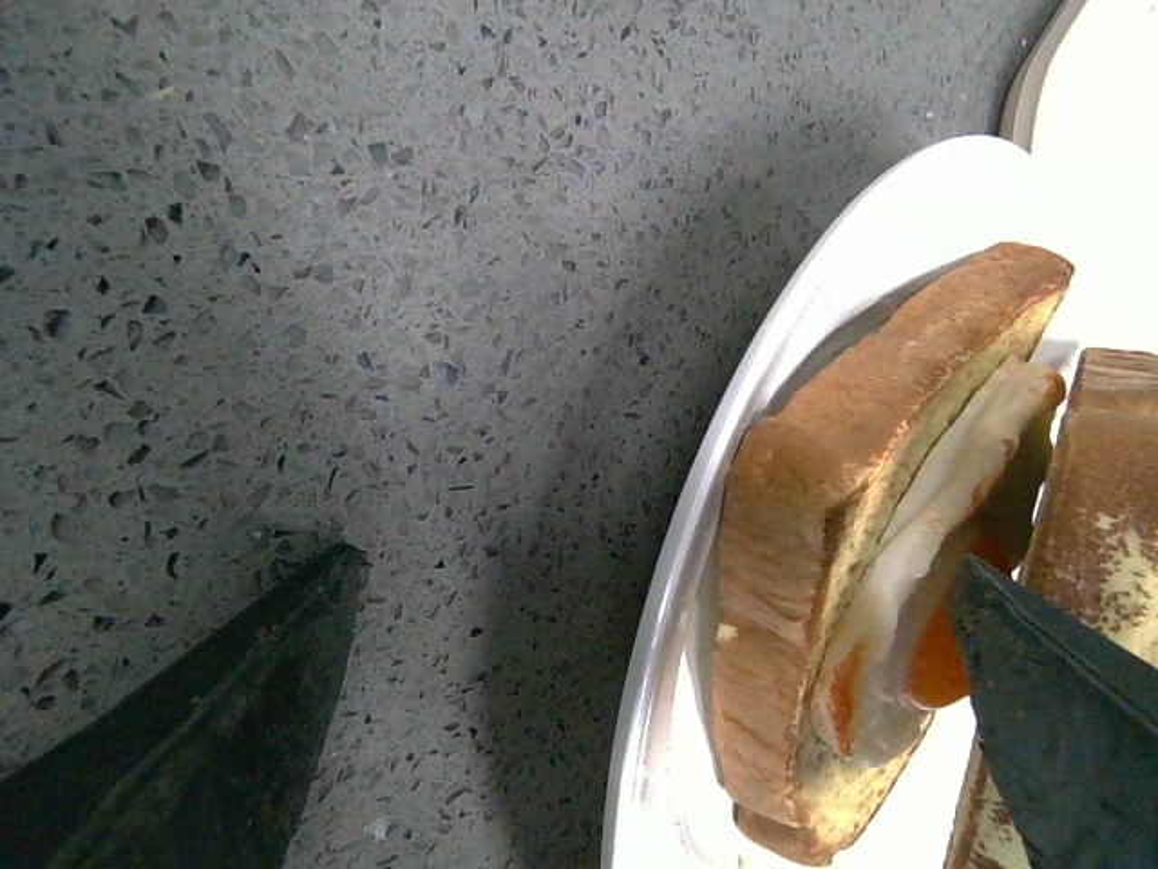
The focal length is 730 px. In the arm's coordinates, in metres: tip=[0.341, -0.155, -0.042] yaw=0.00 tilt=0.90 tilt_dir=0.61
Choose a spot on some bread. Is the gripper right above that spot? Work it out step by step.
Bread: pixel (822, 471)
Spot straight below the gripper: (642, 596)
Error right in the picture ≈ 0.022 m
Error up in the picture ≈ 0.018 m
Picture right, in the arm's axes = (cos(yaw), sin(yaw)) = (cos(0.00), sin(0.00)) = (1.000, 0.000)
Picture up, in the arm's axes = (-sin(yaw), cos(yaw)) = (0.000, 1.000)
Move = error right × picture right + error up × picture up = 0.022 × (1.000, 0.000) + 0.018 × (0.000, 1.000) = (0.022, 0.018) m
New position = tip + move = (0.341, -0.155) + (0.022, 0.018) = (0.363, -0.137) m
Distance to move = √(0.022² + 0.018²) = 0.028 m
Lined up (within 0.02 m)? 0.028 ≥ 0.02, so no
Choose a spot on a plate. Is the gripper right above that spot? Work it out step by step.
Plate: pixel (967, 194)
Spot straight below the gripper: (642, 596)
Error right in the picture ≈ 0.081 m
Error up in the picture ≈ 0.071 m
Picture right, in the arm's axes = (cos(yaw), sin(yaw)) = (cos(0.00), sin(0.00)) = (1.000, 0.000)
Picture up, in the arm's axes = (-sin(yaw), cos(yaw)) = (0.000, 1.000)
Move = error right × picture right + error up × picture up = 0.081 × (1.000, 0.000) + 0.071 × (0.000, 1.000) = (0.081, 0.071) m
New position = tip + move = (0.341, -0.155) + (0.081, 0.071) = (0.422, -0.084) m
Distance to move = √(0.081² + 0.071²) = 0.108 m
Lined up (within 0.02 m)? 0.108 ≥ 0.02, so no
